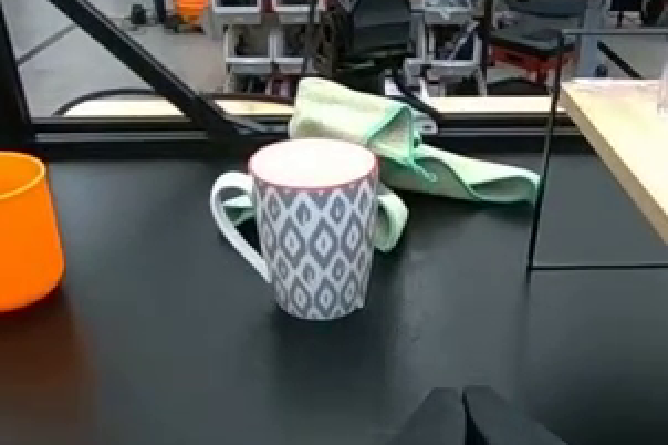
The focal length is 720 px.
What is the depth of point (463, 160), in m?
0.66
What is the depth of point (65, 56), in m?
3.69
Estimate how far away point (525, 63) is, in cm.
344.1
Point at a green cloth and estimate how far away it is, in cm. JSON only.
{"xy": [343, 114], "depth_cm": 62.2}
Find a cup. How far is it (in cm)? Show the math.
Position in the image: (308, 180)
Opposite edges: (294, 140), (294, 315)
Size in the image = 315 - 140 = 175 px
Real size ≈ 11.9 cm
Depth = focal length × real size / size in the image = 720 × 11.9 / 175 = 49.0 cm
